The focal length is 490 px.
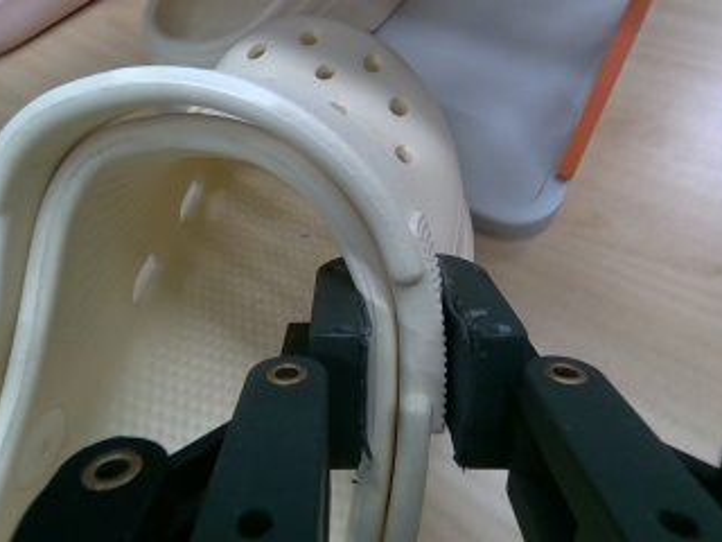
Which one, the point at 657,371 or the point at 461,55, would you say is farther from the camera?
the point at 461,55

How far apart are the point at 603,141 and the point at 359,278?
0.661 feet

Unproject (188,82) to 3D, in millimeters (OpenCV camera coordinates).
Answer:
(-28, -30, 78)

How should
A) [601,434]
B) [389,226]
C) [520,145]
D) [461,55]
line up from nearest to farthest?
1. [601,434]
2. [389,226]
3. [520,145]
4. [461,55]

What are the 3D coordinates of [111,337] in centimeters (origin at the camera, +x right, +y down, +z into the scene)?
(-7.2, 1.9, 14.0)

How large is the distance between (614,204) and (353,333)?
0.188 meters

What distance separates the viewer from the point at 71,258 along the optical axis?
0.324 feet

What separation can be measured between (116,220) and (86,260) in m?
0.012

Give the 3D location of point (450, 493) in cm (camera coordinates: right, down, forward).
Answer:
(3.1, 7.8, 17.2)

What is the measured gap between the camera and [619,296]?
199 millimetres

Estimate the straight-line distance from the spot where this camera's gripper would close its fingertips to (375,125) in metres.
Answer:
0.066

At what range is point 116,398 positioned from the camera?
15.1cm

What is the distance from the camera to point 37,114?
0.263 ft

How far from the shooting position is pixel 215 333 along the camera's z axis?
6.79 inches

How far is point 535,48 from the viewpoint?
0.854ft

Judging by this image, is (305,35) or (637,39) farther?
(637,39)

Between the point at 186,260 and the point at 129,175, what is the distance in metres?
0.067

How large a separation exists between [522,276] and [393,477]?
0.143m

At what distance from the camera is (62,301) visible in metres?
0.100

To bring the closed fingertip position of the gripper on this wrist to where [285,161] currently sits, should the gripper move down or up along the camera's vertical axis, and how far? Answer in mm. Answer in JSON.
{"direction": "up", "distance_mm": 25}

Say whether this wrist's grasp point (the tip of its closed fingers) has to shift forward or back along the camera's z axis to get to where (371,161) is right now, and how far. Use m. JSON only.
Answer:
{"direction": "back", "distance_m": 0.029}

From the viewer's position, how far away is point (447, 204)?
142mm

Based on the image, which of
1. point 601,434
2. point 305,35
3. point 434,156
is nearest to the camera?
point 601,434

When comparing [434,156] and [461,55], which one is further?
[461,55]

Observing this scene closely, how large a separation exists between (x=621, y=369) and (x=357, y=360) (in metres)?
0.148

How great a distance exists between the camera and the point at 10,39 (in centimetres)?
32.6

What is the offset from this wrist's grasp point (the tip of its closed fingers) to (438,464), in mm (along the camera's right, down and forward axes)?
(20, 63, 65)
